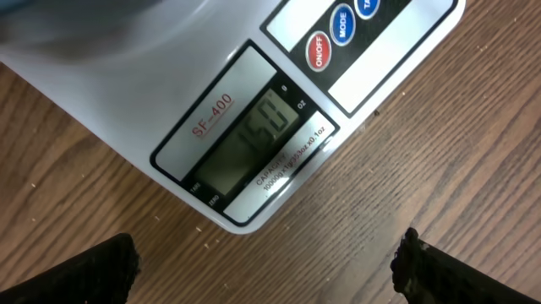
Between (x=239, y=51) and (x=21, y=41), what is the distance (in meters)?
0.081

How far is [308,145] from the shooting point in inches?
4.97

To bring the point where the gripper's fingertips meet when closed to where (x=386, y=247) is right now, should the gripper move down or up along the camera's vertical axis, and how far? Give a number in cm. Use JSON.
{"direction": "down", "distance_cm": 2.1}

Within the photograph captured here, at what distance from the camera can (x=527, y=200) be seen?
0.505 feet

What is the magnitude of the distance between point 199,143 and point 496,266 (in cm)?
18.6

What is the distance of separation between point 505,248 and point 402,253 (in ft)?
0.362

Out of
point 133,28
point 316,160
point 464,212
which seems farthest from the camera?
point 464,212

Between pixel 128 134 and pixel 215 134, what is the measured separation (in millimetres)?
36

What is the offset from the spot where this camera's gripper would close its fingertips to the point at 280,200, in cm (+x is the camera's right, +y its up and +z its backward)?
(0.5, 1.1, -3.9)

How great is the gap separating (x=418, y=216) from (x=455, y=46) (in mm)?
91

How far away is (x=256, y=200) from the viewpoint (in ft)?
0.430

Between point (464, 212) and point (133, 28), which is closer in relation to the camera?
point (133, 28)

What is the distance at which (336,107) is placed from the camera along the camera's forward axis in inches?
4.84

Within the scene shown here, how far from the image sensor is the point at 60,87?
109mm

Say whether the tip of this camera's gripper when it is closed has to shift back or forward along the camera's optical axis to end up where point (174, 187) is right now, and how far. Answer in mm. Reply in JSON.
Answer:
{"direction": "forward", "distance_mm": 28}

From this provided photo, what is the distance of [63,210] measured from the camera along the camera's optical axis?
5.71 inches

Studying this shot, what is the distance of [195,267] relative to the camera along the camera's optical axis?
0.509 feet

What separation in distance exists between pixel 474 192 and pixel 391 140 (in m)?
0.059

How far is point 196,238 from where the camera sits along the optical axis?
0.496 ft

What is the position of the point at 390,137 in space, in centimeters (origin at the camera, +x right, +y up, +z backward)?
(6.2, 0.8, -14.3)

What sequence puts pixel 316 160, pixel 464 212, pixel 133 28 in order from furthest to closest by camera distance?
pixel 464 212, pixel 316 160, pixel 133 28

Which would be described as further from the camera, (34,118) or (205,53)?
(34,118)

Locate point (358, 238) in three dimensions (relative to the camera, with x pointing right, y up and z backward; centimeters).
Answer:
(4.9, -4.8, -15.5)

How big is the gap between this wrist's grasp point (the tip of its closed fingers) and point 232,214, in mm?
41

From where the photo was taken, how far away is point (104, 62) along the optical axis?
0.350 ft

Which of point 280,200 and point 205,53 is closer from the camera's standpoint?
point 205,53

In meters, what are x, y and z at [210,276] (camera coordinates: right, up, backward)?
(-0.035, -0.071, -0.157)
